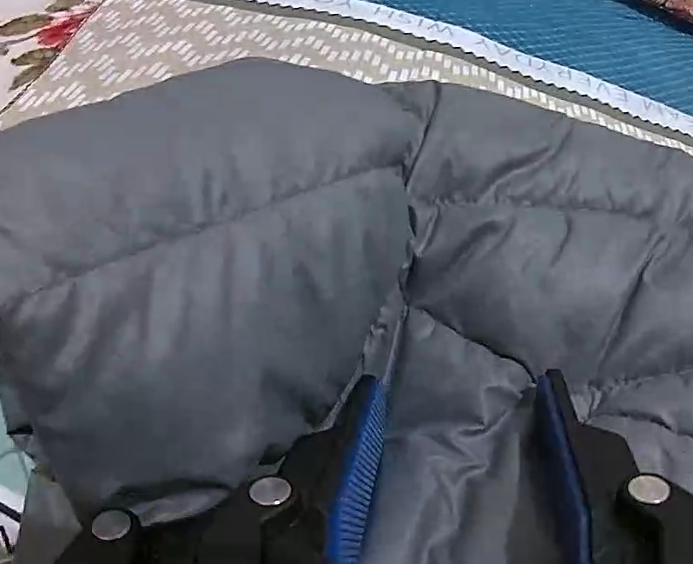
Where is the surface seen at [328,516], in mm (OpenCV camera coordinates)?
(-4, 35, 75)

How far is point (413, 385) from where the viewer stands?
120 mm

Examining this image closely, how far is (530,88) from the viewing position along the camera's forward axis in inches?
13.98

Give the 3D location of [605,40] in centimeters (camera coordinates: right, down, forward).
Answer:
(25.2, -24.5, 45.1)

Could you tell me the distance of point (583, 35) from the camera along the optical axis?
44.7 centimetres

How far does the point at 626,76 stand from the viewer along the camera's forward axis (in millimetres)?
413

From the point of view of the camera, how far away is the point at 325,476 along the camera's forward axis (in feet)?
0.275

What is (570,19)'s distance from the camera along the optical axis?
1.524ft

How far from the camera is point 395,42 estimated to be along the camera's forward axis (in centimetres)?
36.0

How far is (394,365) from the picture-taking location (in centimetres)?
12.6

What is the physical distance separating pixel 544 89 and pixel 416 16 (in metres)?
0.124

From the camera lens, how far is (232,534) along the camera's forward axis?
0.229ft

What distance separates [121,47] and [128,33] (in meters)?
0.022

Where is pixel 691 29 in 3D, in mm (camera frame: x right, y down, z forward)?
(445, -341, 542)
